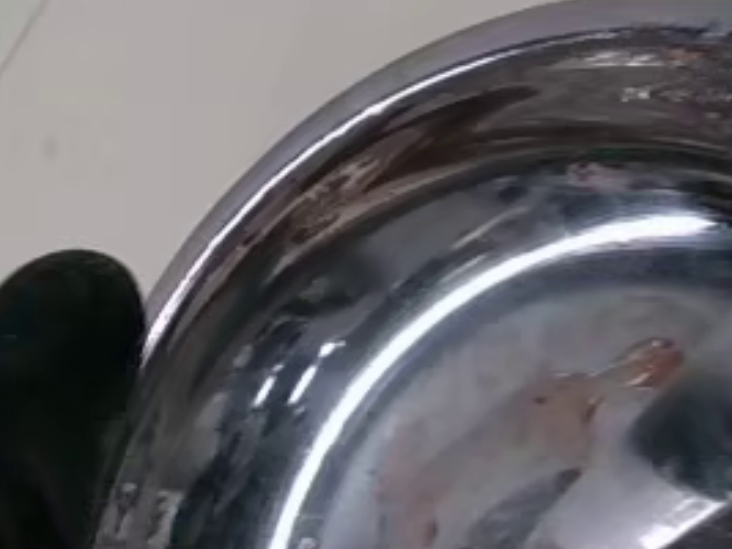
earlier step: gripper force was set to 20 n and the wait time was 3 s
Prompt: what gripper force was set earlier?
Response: 20 n

Prompt: the depth at pixel column 160, row 160 (inches)?
Response: 8.8 in

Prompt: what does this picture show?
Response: a close-up of part of a shiny, rounded metal dish on a pale surface, with dark shapes at the left and lower right.

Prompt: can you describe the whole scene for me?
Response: a shiny, round metal dish or bowl takes up most of the view, with bright curved highlights and some reddish-brown patches on its inside. a dark rounded shape sits at the left edge and another dark shape pokes in at the lower right. the surface behind it is plain and pale.

Prompt: Need the closer of the point near column 719, row 404 and pixel column 264, row 410 to the camera.
Response: The point near column 719, row 404

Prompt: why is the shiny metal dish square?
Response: it's not square, its rim is curved

Prompt: How much is the distance from the point near column 719, row 404 to pixel column 538, row 531 (inches)?
Response: 1.8 in

Prompt: Pixel column 538, row 531 is how far from the camera (inches)?
Response: 5.1 in

